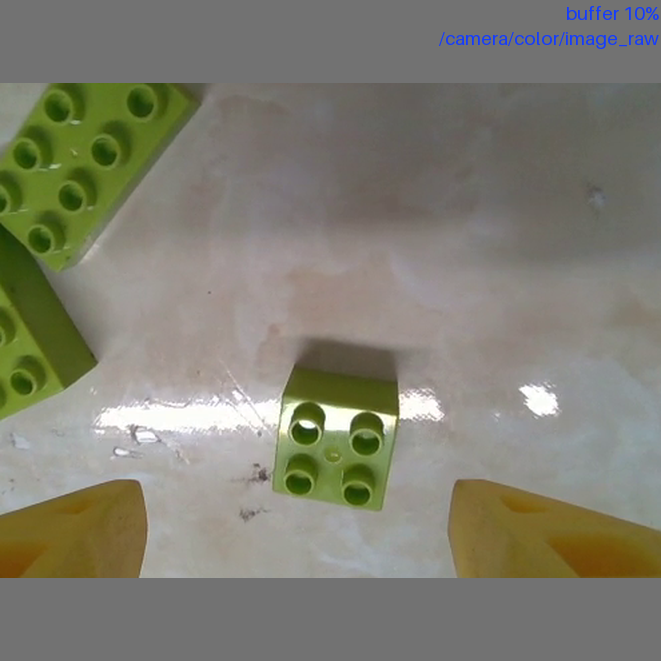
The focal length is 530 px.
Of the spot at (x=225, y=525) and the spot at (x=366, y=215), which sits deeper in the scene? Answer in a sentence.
The farther one is the spot at (x=225, y=525).
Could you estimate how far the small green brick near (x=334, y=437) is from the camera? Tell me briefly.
Somewhere near 0.143m.
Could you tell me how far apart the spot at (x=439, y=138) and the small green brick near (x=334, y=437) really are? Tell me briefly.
About 0.083m.
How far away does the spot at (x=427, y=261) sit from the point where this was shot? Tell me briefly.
0.145m or so.
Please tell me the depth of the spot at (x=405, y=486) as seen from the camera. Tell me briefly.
Around 0.169m.
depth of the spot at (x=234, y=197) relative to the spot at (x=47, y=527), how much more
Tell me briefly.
0.073m.
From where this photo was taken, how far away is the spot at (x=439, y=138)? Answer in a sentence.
It's about 0.134m away.
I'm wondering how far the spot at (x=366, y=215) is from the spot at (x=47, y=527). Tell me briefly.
Just about 0.105m.
